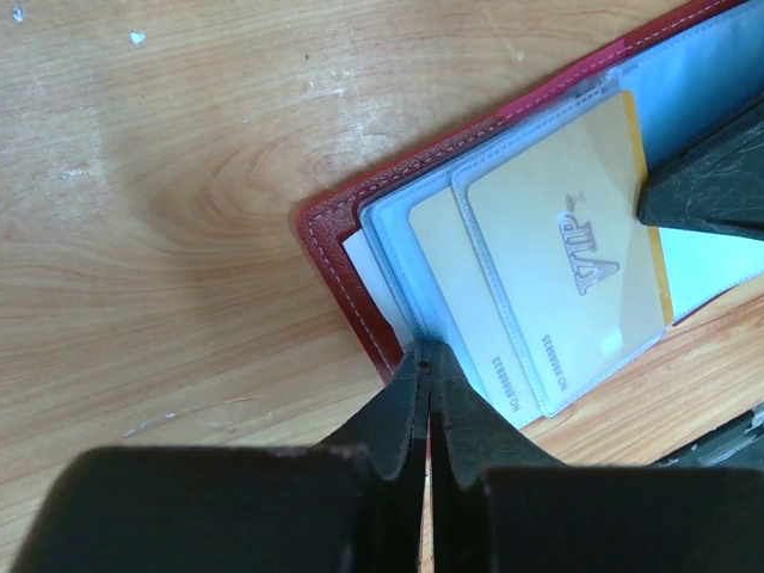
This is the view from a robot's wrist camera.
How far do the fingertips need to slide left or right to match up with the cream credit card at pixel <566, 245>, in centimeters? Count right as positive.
+4.0
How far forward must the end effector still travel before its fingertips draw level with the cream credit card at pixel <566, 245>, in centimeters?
2.4
